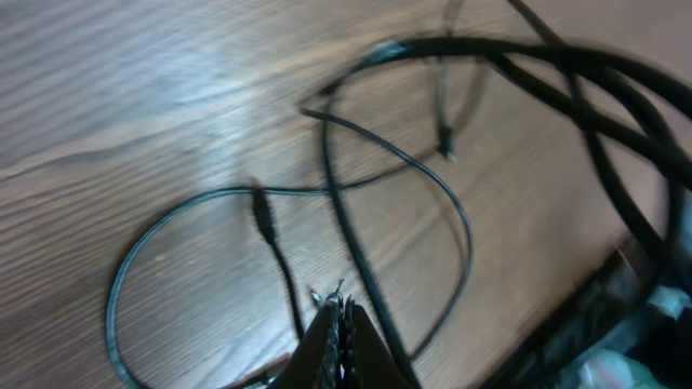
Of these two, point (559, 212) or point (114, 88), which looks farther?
point (559, 212)

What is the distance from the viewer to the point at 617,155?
0.445 meters

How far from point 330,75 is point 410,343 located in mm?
245

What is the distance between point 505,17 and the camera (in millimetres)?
341

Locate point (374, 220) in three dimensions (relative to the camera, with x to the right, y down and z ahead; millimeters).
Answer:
(23, 22, 294)

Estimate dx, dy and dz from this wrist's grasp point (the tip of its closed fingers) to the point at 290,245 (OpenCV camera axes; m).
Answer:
(-0.041, 0.004, 0.168)

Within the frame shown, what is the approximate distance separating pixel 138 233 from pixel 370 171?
0.171m

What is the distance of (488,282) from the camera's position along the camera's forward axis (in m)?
0.360

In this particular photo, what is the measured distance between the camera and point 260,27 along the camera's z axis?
0.241 m

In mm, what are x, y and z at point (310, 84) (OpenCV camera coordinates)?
(-27, -82, 261)

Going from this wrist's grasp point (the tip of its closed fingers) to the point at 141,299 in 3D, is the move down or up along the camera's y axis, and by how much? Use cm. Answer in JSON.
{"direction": "down", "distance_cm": 3.3}

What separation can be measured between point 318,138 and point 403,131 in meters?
0.078

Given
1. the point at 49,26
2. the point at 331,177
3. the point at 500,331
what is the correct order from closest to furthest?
the point at 49,26, the point at 331,177, the point at 500,331

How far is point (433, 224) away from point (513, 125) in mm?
138

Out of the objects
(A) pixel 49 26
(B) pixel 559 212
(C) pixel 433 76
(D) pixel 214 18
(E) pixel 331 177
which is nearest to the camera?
(A) pixel 49 26

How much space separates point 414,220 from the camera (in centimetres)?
31.2

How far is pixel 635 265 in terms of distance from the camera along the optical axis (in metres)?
0.439

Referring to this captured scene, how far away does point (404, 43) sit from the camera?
293 mm

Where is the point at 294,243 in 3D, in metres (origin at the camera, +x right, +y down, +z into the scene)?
(-0.039, 0.037, 0.265)

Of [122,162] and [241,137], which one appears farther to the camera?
[241,137]

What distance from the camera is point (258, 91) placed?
24.4cm

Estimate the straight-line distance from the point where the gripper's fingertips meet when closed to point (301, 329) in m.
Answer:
0.195

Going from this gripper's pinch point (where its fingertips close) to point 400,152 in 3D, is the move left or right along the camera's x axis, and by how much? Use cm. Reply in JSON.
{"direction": "right", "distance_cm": 4.7}

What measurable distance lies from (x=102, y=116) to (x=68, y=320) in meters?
0.123

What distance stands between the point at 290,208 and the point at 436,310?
17.7 cm

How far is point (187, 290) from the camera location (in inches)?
9.23
